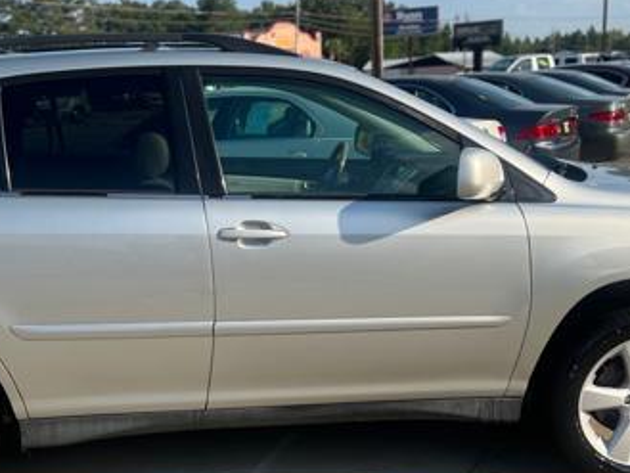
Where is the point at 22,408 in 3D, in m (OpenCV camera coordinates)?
(-1.09, 0.64, 3.34)

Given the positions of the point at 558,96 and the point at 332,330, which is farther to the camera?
the point at 558,96

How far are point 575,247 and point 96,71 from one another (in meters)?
1.89

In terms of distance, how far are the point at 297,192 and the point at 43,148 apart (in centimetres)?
95

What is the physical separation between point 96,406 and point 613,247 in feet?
6.59

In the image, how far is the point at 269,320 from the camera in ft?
11.0

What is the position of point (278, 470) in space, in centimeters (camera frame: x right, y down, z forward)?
(-15, 98, 380)

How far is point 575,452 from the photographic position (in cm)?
361

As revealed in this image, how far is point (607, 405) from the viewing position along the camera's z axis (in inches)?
142

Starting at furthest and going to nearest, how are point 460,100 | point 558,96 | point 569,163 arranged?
point 558,96 > point 460,100 > point 569,163

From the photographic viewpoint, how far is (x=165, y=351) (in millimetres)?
3318

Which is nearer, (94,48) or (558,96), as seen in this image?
(94,48)

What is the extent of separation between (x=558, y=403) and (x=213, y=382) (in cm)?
133

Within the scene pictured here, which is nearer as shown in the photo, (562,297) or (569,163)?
(562,297)

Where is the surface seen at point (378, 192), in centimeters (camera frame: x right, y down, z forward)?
(23, -16, 347)

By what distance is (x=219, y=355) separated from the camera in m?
3.36

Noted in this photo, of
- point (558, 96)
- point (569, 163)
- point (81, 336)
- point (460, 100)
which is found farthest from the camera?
point (558, 96)

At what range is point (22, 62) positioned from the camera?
11.3ft

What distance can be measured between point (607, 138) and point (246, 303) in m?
9.77

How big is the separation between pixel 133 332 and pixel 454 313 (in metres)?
1.19

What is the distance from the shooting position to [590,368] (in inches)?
140

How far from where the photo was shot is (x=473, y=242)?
3.43 metres

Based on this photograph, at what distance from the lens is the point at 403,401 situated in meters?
3.57
